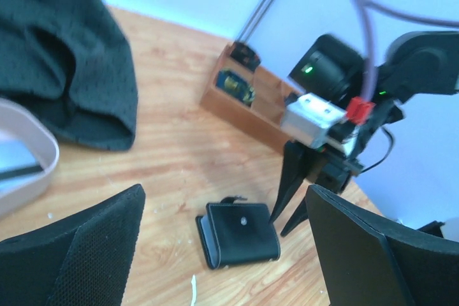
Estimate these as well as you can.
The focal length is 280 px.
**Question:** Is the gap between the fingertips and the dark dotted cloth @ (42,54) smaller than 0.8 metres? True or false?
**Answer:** True

